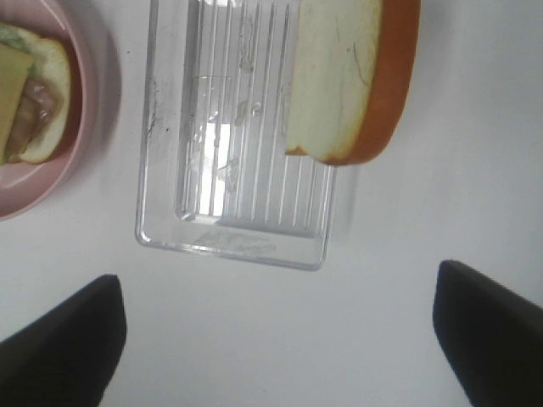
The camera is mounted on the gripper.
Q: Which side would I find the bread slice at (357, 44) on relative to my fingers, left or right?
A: Right.
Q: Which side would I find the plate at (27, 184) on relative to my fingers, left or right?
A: Left.
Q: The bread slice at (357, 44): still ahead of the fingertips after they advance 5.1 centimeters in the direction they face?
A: Yes.
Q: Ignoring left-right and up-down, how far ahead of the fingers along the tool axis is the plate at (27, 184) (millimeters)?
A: 230 millimeters.
